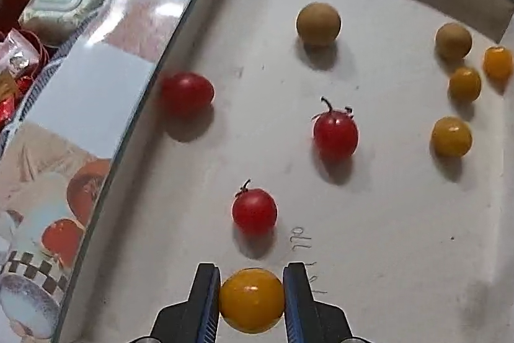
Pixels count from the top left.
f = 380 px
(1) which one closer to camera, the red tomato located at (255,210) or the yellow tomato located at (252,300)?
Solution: the yellow tomato
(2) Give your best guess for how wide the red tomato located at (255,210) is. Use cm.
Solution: 2.3 centimetres
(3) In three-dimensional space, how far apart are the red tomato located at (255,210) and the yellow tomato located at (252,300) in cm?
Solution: 5.8 centimetres
